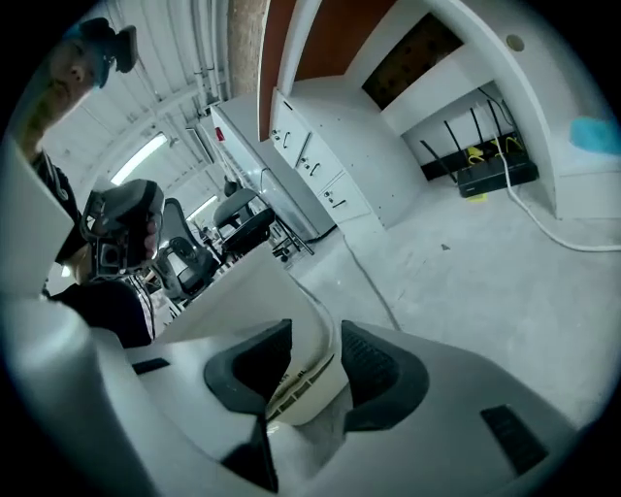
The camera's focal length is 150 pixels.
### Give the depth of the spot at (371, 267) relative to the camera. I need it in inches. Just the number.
15.9

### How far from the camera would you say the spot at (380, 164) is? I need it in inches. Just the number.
20.6

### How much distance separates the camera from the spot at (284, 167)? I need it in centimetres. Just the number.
100.3

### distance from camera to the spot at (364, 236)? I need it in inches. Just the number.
24.6

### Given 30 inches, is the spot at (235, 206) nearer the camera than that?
no

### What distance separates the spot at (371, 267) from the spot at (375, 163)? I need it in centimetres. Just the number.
41.8

